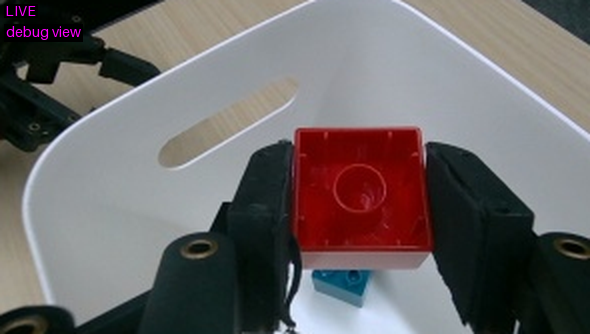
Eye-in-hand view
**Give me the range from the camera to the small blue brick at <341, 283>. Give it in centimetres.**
25.3

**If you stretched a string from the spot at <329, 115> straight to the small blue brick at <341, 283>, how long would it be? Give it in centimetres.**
10.1

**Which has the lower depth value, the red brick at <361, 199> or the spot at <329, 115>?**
red brick at <361, 199>

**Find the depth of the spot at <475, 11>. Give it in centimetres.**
39.6

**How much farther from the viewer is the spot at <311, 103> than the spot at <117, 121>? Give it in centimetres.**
6.9

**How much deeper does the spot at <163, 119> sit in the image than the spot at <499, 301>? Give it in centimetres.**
12.7

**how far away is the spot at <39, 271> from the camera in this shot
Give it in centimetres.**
14.7

